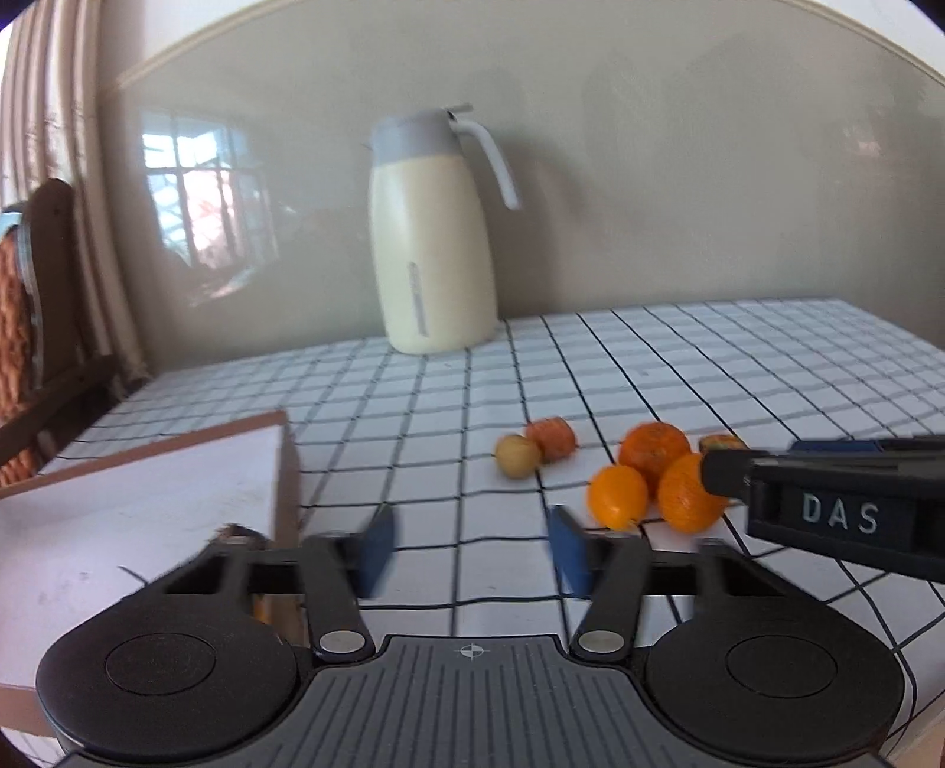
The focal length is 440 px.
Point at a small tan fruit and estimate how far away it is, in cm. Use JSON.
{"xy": [517, 454], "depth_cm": 25.6}
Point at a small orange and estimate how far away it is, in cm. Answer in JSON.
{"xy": [618, 497], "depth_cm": 20.4}
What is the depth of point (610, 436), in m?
0.294
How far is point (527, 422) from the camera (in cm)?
33.0
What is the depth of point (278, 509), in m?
0.194
